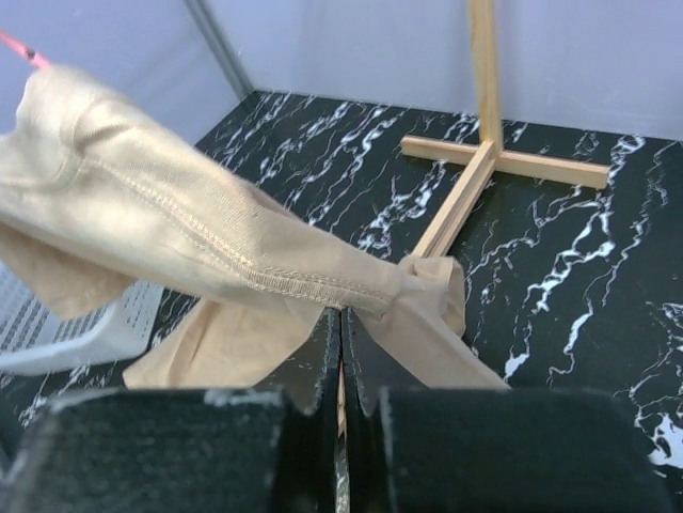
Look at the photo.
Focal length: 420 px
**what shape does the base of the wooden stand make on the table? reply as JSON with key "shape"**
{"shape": "T"}

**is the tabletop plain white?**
No, it's black with white veins.

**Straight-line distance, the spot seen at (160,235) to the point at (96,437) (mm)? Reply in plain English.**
Estimated: 150 mm.

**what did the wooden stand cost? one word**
Unknown

